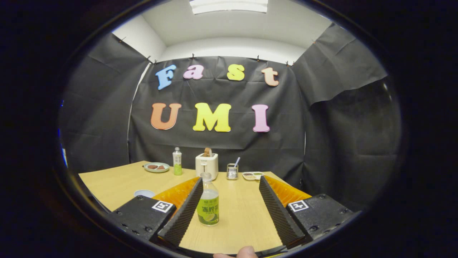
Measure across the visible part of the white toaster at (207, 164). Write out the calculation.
Physical size ≈ 14.2 cm
Endpoints: (195, 164), (218, 164)
Apparent size = 218 - 195 = 23 px
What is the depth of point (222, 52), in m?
1.165
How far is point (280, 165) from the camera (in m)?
0.930
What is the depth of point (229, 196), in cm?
44.1
